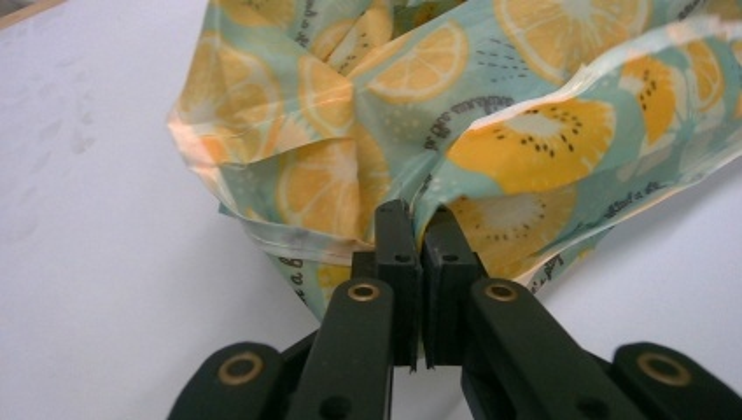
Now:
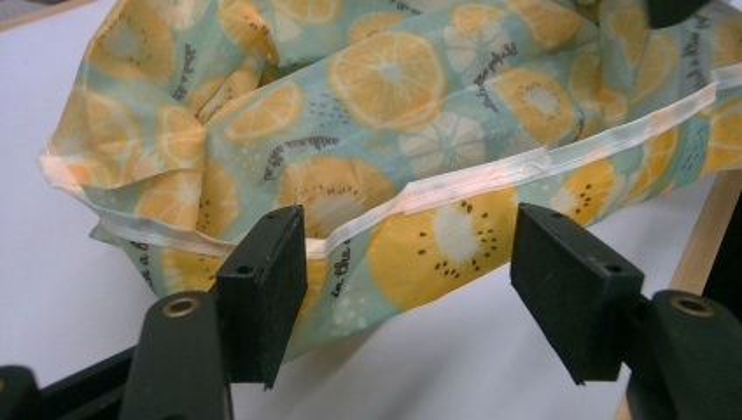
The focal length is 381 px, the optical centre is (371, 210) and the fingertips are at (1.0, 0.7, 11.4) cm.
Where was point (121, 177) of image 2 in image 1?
[261, 149]
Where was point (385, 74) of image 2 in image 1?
[569, 8]
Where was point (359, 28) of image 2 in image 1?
out of view
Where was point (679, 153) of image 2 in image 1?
out of view
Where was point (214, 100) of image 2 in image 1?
[341, 49]
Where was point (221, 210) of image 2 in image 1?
[369, 183]
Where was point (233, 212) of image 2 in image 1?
[384, 186]
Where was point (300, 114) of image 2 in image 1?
[466, 67]
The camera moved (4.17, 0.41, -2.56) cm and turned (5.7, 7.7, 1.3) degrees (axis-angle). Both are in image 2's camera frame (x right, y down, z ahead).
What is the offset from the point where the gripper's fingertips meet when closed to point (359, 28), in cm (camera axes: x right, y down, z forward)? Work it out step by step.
Match in image 1: out of view, so can't triangulate
Estimated depth ≈ 19.7 cm
Right of the camera = (x - centre x) × depth / focal length = (359 - 371) × 19.7 / 381 = -0.6 cm
Down from the camera = (y - centre y) × depth / focal length = (28 - 210) × 19.7 / 381 = -9.4 cm
Offset = (right, down, depth) - fingertips = (-0.6, -9.4, 19.7) - (1.0, 0.7, 11.4) = (-1.6, -10.1, 8.3) cm
Would the fingertips close on that exact spot? no
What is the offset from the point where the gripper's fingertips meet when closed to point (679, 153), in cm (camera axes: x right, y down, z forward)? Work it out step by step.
Match in image 1: out of view, so can't triangulate
Estimated depth ≈ 14.6 cm
Right of the camera ≈ 12.0 cm
Down from the camera ≈ -2.2 cm
Offset = (right, down, depth) - fingertips = (12.0, -2.2, 14.6) - (1.0, 0.7, 11.4) = (11.0, -2.9, 3.2) cm
Would the fingertips close on that exact spot? no
